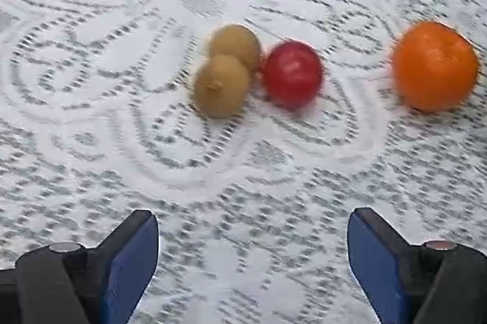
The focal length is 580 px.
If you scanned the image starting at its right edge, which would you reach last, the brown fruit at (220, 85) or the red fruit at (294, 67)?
The brown fruit.
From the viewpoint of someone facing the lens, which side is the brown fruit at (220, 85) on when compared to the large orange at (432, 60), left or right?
Right.
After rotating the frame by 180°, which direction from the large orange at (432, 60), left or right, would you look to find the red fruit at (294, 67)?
Right.
